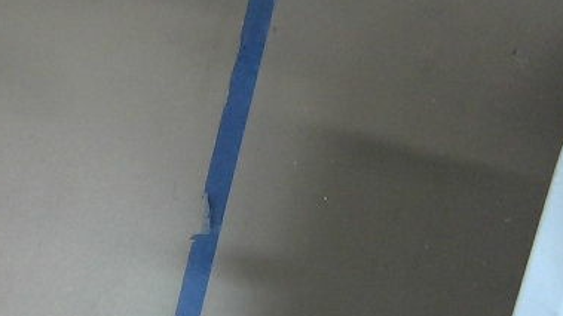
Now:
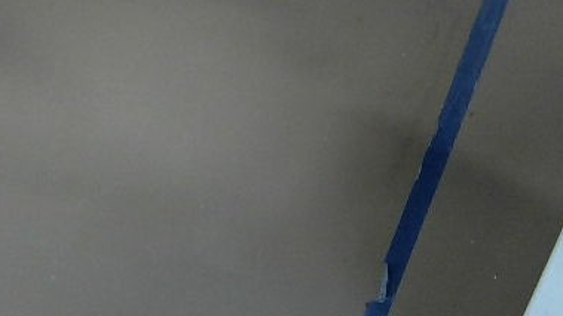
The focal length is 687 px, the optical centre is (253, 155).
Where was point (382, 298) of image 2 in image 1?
[207, 230]
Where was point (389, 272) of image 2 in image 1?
[211, 202]
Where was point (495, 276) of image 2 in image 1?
[326, 197]
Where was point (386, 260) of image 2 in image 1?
[206, 190]
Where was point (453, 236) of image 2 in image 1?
[275, 159]
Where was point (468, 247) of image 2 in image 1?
[292, 168]
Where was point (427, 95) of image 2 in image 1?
[224, 12]
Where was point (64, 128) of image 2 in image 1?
out of view
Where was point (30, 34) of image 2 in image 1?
out of view
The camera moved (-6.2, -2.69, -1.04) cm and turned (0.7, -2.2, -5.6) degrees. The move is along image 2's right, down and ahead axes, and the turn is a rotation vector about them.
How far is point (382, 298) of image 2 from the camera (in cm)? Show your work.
In image 1: (207, 230)
Lens distortion: small
Without the rotation = (207, 230) rotated by (-0.7, 2.2, 5.6) degrees = (226, 235)
Shift in x = 226 − 382 = -156 px
Pixels from centre = 226 − 253 = -27 px
Depth = (focal length × move right − pixels from centre × move ahead) ÷ shift = (687 × (-6.2) − (-27) × (-1.04)) ÷ (-156) = (-4259.4 − 28.08) ÷ (-156) = -4287.48 ÷ (-156) = 27.5 cm
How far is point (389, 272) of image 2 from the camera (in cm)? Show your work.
In image 1: (211, 202)
Lens distortion: small
Without the rotation = (211, 202) rotated by (-0.7, 2.2, 5.6) degrees = (233, 207)
Shift in x = 233 − 389 = -156 px
Pixels from centre = 233 − 253 = -20 px
Depth = (focal length × move right − pixels from centre × move ahead) ÷ shift = (687 × (-6.2) − (-20) × (-1.04)) ÷ (-156) = (-4259.4 − 20.8) ÷ (-156) = -4280.2 ÷ (-156) = 27.4 cm
